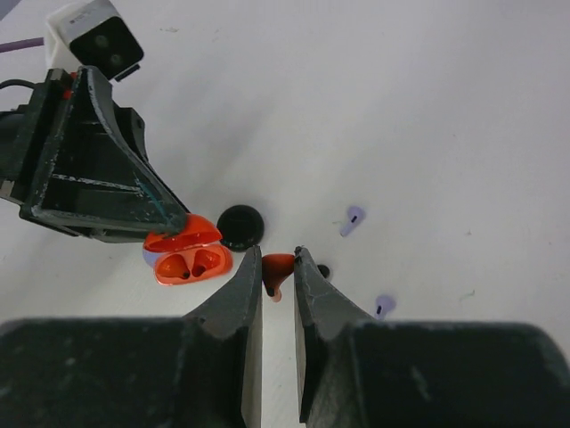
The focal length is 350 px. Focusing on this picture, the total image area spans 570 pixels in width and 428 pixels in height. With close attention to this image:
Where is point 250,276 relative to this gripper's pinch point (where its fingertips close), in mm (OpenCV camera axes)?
(-9, 2, -41)

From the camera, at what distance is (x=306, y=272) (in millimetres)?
113

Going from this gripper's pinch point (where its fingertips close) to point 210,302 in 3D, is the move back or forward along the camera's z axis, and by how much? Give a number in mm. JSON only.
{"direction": "back", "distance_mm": 61}

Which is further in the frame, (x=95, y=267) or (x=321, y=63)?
(x=321, y=63)

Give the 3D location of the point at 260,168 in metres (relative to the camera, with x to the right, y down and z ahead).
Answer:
(-0.027, -0.051, 0.382)

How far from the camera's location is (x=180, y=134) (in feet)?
1.349

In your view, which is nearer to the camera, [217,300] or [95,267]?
[217,300]

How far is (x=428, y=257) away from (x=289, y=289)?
135mm

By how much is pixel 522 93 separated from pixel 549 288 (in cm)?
20.7

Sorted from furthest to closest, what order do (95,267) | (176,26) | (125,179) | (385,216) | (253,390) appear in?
(176,26) > (95,267) > (385,216) > (125,179) > (253,390)

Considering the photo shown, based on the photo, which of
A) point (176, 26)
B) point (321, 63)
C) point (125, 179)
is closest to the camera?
point (125, 179)

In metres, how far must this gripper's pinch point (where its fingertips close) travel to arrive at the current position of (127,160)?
0.120

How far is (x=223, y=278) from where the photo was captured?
1.143ft

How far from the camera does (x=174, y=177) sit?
0.394 metres

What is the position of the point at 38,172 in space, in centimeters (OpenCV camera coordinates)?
(-13.8, -2.4, 19.3)

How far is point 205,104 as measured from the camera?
1.380 ft

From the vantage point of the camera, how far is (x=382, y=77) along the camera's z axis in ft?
1.311

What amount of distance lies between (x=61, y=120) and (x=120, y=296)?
0.207 metres

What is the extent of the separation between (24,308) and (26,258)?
0.056m

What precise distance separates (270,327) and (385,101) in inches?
10.75

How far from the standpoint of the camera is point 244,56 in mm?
437

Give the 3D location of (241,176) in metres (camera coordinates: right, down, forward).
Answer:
(-0.047, -0.042, 0.382)

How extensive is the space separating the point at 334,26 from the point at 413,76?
4.81 inches

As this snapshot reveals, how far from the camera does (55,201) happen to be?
0.194m

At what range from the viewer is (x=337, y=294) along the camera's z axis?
0.095 metres

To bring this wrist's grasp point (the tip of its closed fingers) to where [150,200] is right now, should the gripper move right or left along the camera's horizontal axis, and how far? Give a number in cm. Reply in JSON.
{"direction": "left", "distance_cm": 7.5}

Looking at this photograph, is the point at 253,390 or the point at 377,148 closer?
the point at 253,390
